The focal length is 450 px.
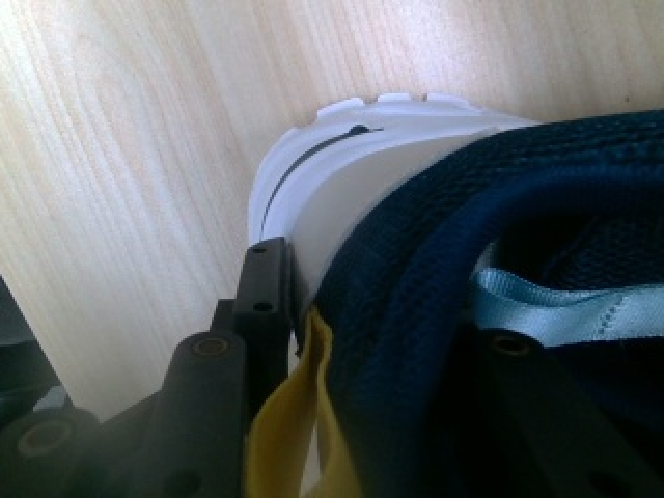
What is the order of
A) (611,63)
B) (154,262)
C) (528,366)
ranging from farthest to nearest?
(154,262), (611,63), (528,366)

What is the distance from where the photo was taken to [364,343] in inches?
2.85

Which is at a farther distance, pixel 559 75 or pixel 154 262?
pixel 154 262

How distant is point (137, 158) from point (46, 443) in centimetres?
11.2

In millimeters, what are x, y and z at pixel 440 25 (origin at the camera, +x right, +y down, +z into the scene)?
(31, -64, 132)

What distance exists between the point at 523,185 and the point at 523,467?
0.04m

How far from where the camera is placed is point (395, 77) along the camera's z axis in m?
0.14

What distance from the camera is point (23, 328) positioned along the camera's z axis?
296 millimetres

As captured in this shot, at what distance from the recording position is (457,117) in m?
0.13

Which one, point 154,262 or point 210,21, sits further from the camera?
point 154,262

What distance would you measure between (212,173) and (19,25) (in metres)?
0.08

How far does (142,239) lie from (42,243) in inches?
1.58

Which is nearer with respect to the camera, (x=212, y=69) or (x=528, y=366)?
(x=528, y=366)

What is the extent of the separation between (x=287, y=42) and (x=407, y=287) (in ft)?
0.31

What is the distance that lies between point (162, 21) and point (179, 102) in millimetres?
24

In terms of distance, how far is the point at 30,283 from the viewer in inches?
6.50

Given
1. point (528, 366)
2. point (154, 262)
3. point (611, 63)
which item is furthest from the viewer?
point (154, 262)

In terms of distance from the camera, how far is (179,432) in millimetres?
54

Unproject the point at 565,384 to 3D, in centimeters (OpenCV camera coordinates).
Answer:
(3.2, 1.9, 6.6)

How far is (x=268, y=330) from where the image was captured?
0.08 metres

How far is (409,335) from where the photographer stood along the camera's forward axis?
7.1cm

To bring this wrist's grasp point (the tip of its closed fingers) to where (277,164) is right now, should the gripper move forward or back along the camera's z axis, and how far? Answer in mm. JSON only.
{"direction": "forward", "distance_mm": 24}

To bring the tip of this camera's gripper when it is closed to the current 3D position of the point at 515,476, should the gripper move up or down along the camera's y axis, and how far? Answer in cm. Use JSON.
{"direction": "down", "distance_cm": 2.1}

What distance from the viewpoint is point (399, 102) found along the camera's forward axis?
0.13 m

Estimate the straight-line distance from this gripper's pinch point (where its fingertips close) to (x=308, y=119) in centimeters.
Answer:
5.5

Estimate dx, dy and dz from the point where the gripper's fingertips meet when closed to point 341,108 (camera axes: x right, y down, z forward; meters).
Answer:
(0.004, -0.049, 0.024)

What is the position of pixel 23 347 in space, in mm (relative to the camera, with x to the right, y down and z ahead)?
(-263, 84, 362)
